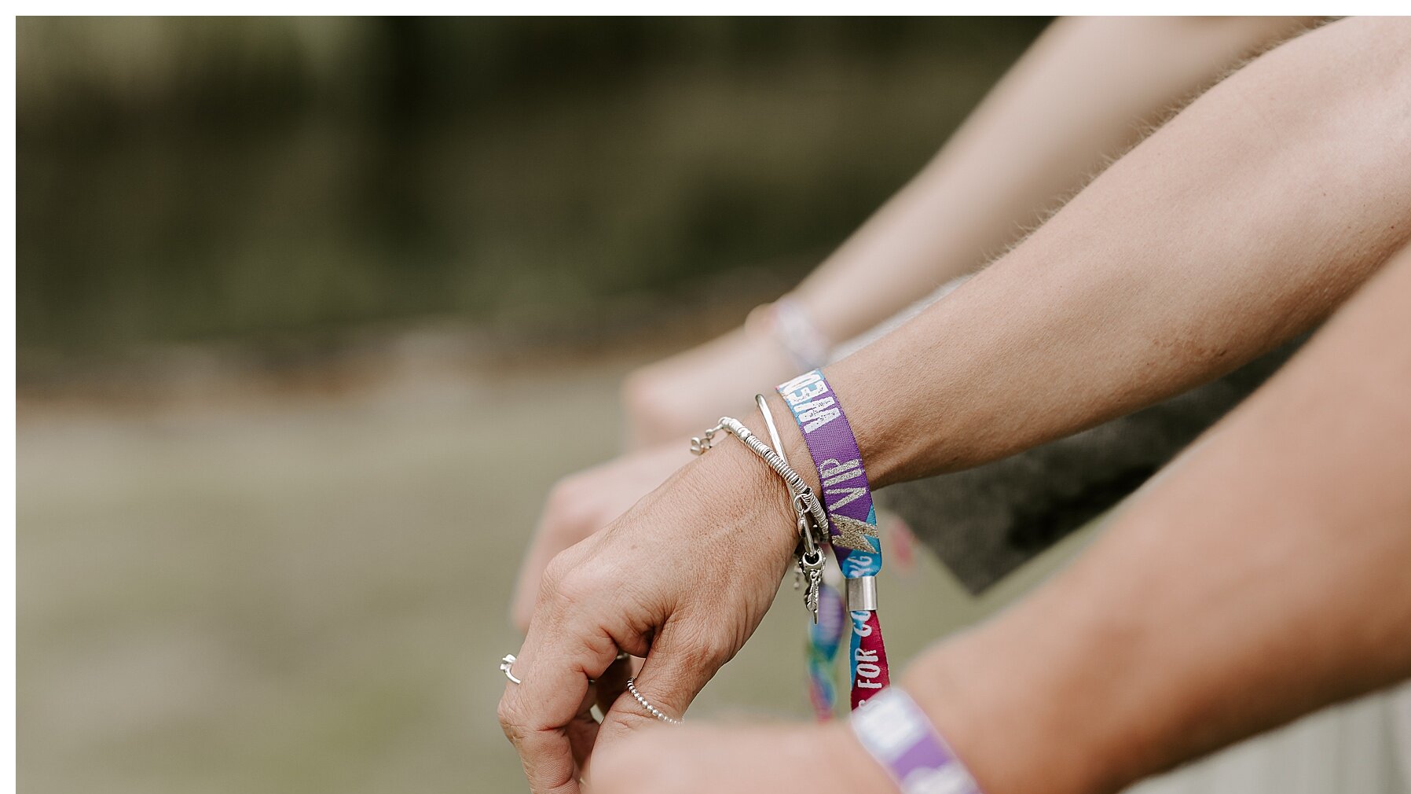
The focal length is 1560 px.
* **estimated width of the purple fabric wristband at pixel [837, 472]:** 0.013 meters
